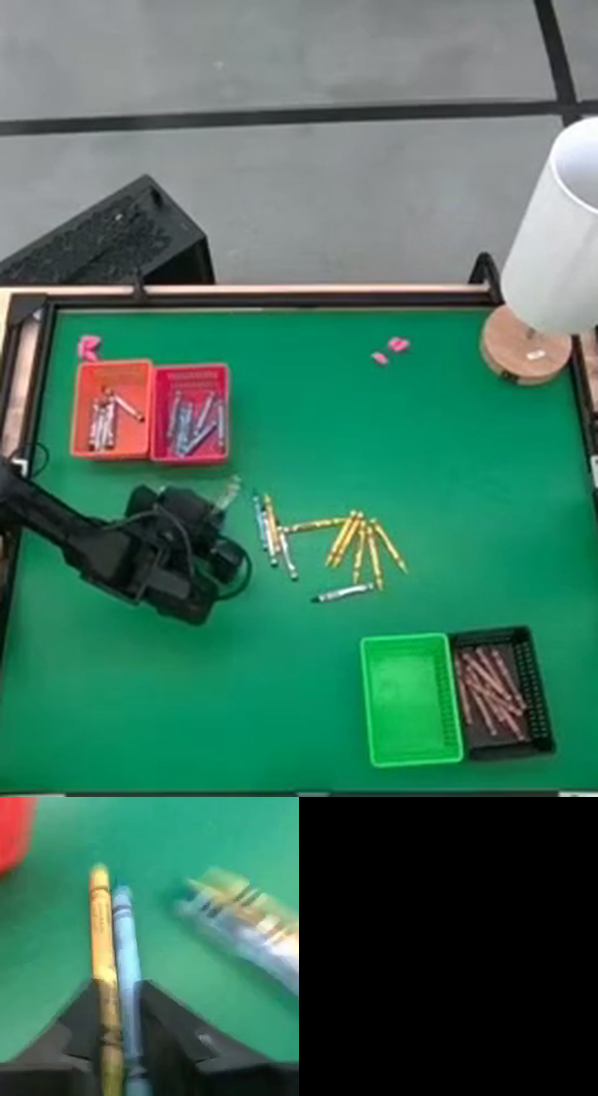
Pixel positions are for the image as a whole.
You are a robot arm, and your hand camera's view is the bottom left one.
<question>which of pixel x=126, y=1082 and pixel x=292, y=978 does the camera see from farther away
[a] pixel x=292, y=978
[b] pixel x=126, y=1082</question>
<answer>a</answer>
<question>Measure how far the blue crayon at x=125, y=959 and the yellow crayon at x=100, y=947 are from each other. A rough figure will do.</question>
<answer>0.01 m</answer>
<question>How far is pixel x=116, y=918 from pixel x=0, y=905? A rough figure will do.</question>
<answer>0.04 m</answer>
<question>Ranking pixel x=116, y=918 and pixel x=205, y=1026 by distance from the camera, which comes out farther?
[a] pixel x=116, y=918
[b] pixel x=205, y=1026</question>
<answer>a</answer>
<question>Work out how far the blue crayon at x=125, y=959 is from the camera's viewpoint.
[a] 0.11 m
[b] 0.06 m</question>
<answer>a</answer>
